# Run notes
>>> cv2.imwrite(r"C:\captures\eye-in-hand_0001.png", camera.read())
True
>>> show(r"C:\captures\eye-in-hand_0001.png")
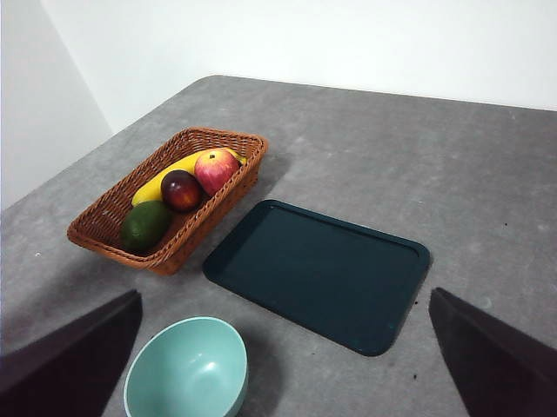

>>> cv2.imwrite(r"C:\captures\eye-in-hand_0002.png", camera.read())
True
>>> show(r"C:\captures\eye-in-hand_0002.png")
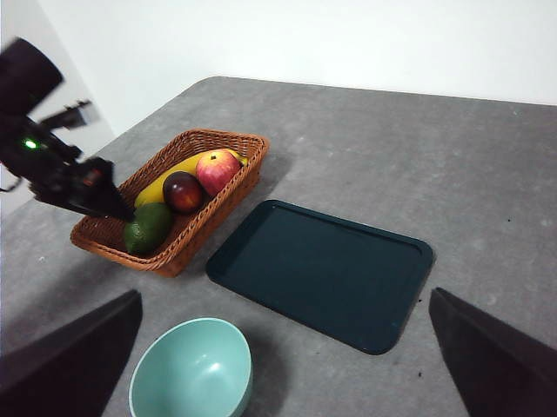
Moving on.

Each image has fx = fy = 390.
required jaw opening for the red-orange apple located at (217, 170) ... 67 millimetres
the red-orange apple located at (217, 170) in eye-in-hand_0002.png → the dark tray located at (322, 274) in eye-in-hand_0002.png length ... 226 millimetres
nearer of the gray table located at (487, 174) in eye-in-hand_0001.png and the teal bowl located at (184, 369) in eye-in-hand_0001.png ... the teal bowl
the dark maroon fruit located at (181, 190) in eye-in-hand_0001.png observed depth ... 584 millimetres
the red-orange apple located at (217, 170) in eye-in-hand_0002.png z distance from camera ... 590 millimetres
